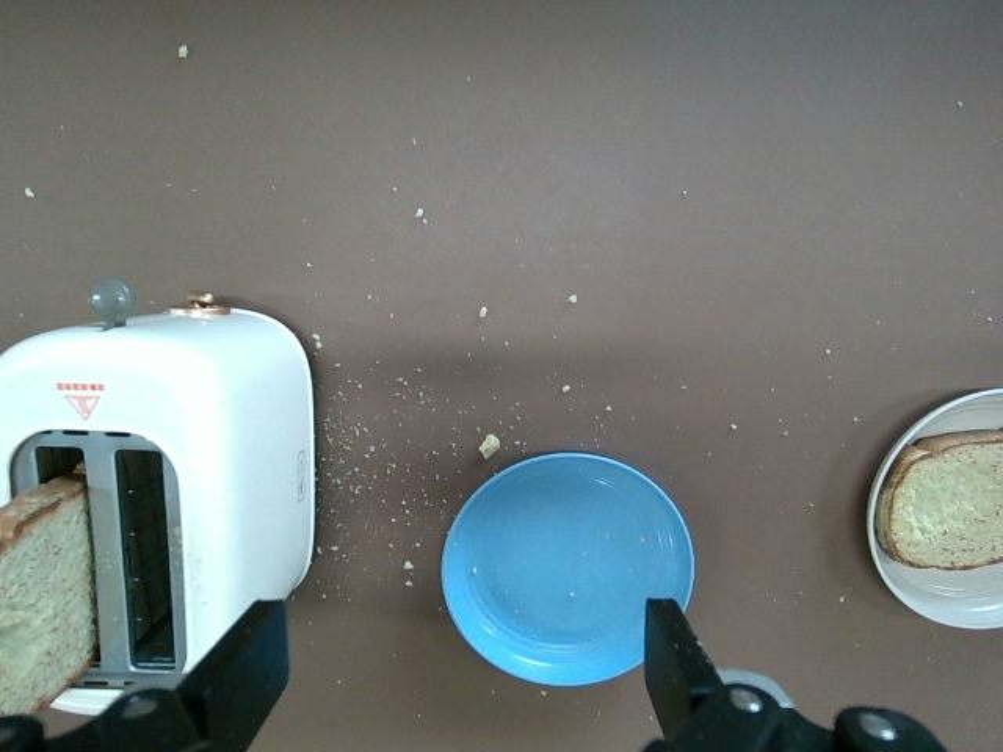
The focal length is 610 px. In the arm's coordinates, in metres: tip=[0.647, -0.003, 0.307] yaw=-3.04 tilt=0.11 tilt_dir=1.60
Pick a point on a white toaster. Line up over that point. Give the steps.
White toaster: at (220, 422)
Spot straight below the gripper: (496, 381)
Error right in the picture ≈ -0.144 m
Error up in the picture ≈ 0.012 m, ignoring height (the point only appears below the landing spot because of the viewpoint)
Picture right, in the arm's axes = (cos(yaw), sin(yaw)) = (cos(-3.04), sin(-3.04)) = (-0.995, -0.101)
Picture up, in the arm's axes = (-sin(yaw), cos(yaw)) = (0.101, -0.995)
Move = error right * picture right + error up * picture up = -0.144 * (-0.995, -0.101) + 0.012 * (0.101, -0.995) = (0.144, 0.003) m
New position = tip + move = (0.647, -0.003) + (0.144, 0.003) = (0.791, 0.000) m
Length of the move = sqrt(0.144^2 + 0.003^2) = 0.144 m
Lined up before moving (within 0.02 m)? 0.144 >= 0.02, so no
